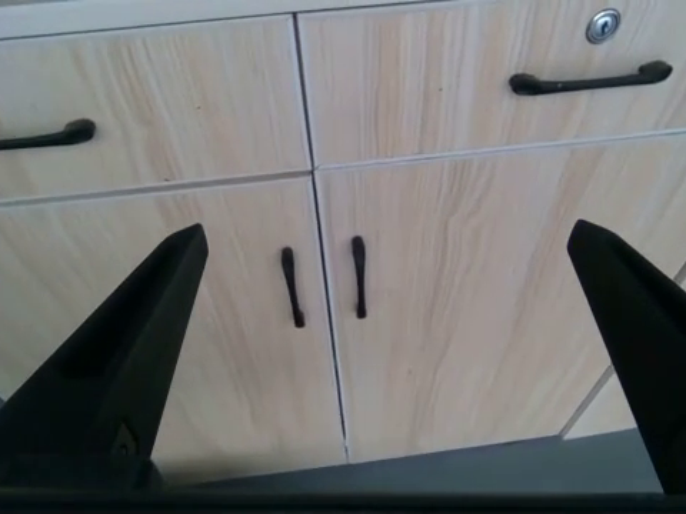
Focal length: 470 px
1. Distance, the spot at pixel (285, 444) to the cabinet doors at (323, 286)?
44.3 centimetres.
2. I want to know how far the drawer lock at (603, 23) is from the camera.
36.7 centimetres.
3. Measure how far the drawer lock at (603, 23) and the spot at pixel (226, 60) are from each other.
29.8 centimetres.
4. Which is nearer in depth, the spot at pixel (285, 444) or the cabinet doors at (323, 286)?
The cabinet doors at (323, 286).
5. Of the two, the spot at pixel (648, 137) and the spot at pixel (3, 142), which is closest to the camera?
The spot at pixel (3, 142).
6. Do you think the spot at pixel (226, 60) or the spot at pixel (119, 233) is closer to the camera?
The spot at pixel (226, 60).
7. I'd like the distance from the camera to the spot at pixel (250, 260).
52.9 centimetres.
